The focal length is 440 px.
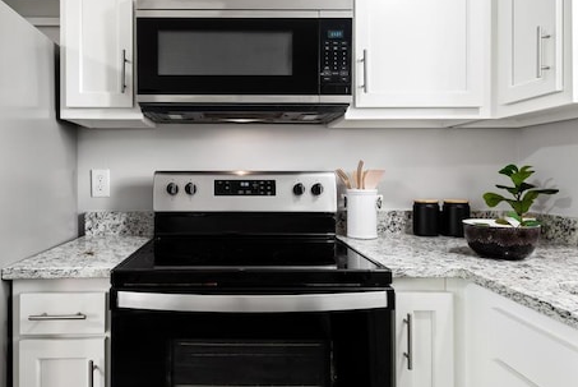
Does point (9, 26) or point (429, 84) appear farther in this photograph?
point (429, 84)

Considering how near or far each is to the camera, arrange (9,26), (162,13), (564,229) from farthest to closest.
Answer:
(564,229) > (162,13) > (9,26)

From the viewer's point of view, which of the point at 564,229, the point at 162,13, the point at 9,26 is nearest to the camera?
the point at 9,26

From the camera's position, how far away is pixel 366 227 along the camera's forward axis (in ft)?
6.06

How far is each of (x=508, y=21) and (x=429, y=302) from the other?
3.29ft

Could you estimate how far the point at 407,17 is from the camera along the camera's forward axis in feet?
5.37

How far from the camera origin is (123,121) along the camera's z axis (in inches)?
65.9

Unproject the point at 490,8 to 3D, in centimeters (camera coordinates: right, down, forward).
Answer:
(73, -68, 166)

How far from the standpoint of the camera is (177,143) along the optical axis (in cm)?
192

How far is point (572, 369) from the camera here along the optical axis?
98 centimetres

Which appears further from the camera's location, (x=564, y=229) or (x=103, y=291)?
(x=564, y=229)

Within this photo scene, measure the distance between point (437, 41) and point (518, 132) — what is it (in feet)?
2.24

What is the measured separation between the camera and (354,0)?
1610 millimetres

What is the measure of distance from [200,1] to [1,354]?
127cm

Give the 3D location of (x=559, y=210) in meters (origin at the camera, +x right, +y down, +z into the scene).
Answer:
(1.04, 0.06, 1.85)

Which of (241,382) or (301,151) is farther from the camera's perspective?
(301,151)

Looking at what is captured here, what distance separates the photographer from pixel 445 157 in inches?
80.6

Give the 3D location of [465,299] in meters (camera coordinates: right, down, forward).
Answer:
(0.50, 0.30, 1.37)

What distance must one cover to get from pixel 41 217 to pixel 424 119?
144 cm

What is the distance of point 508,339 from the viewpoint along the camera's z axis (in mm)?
1200

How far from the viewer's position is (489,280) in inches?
48.7

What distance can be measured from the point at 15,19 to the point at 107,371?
108 cm

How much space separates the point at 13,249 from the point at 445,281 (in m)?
1.29
